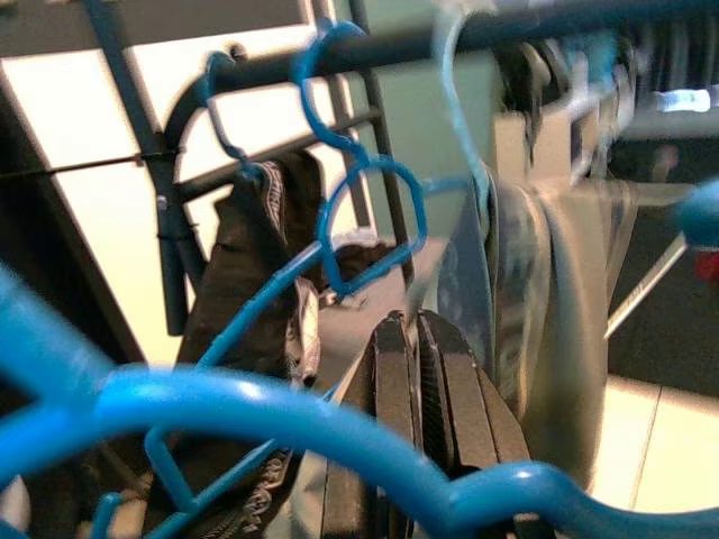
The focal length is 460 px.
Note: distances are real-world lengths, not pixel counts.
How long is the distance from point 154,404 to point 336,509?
1.14 inches

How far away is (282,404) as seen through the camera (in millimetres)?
61

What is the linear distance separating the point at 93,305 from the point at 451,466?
3.037 feet

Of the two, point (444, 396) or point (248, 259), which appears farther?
point (248, 259)

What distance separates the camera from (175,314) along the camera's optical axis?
335 millimetres

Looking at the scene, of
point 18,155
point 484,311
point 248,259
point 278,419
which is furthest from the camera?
point 18,155

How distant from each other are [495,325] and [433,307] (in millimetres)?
18

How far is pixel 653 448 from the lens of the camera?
863 millimetres

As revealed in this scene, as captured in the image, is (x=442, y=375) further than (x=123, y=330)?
No

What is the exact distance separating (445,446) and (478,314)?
0.061 meters

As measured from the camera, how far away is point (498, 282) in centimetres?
12.6

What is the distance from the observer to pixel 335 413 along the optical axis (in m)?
0.065

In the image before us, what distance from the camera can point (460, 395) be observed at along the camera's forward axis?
0.251ft

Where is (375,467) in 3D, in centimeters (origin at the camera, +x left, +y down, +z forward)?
(-0.2, 2.9, 6.3)

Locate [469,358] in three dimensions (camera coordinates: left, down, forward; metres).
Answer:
(-0.020, 0.018, 0.085)

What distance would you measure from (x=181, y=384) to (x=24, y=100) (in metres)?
0.911

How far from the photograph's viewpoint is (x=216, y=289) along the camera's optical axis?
0.916ft

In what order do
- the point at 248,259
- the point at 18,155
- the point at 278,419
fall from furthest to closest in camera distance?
the point at 18,155
the point at 248,259
the point at 278,419

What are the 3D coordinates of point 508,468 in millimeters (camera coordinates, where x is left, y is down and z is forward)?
(-21, 29, 63)

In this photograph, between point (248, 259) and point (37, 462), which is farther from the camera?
point (248, 259)

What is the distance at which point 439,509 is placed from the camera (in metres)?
0.062

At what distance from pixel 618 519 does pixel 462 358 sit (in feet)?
0.116

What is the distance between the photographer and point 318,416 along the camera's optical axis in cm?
6.3
